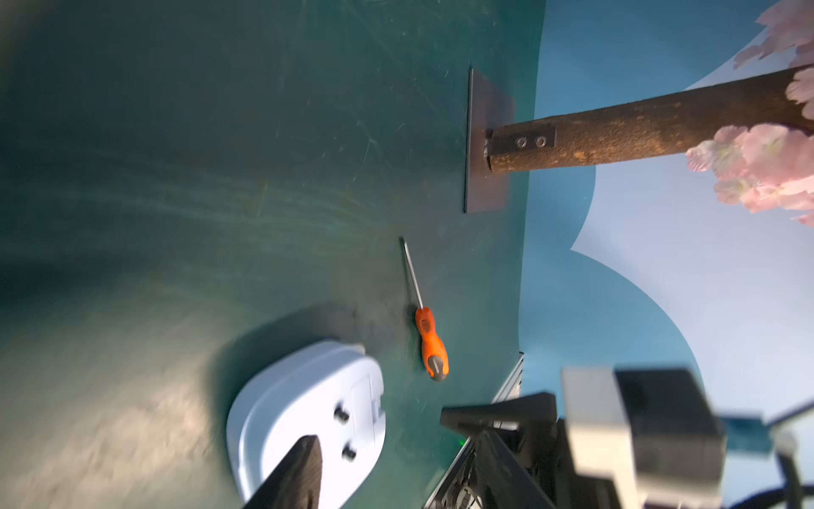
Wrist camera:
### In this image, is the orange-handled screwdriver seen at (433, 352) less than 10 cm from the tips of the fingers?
No

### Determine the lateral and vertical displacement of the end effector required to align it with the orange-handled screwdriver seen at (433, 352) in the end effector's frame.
Right by 3.2 cm, then down by 10.9 cm

